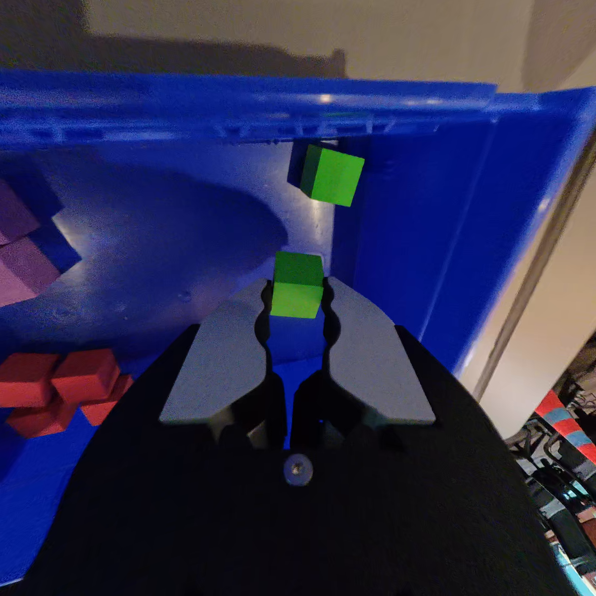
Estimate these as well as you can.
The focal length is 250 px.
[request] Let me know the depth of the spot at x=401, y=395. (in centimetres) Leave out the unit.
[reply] 6.9
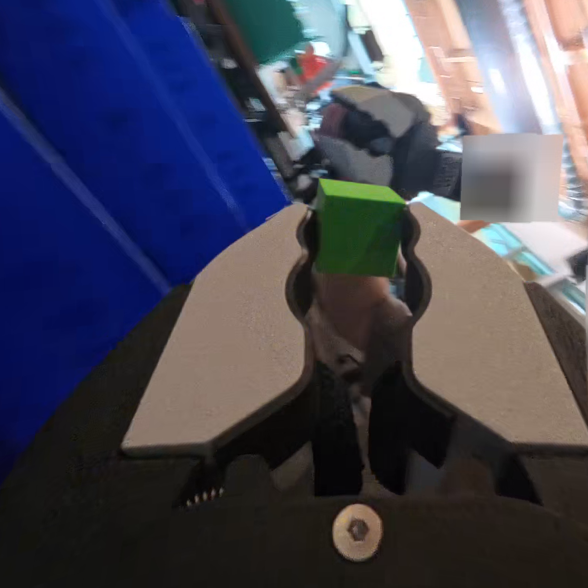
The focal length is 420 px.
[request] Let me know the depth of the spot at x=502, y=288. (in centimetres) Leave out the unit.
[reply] 8.6
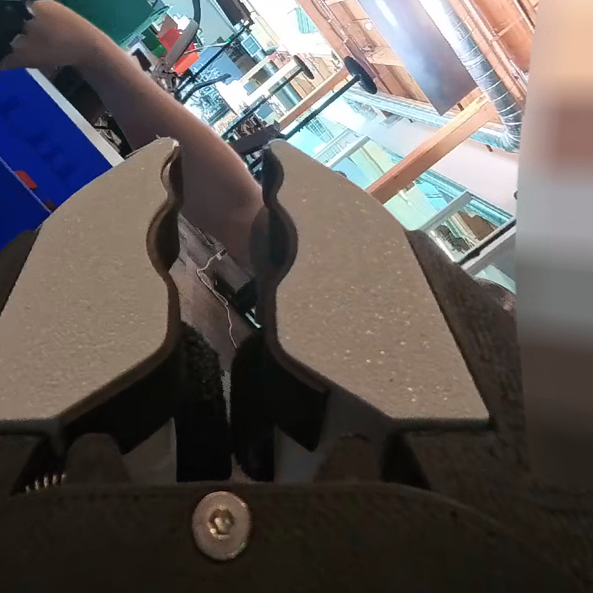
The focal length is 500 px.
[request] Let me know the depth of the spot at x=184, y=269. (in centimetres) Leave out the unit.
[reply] 318.8
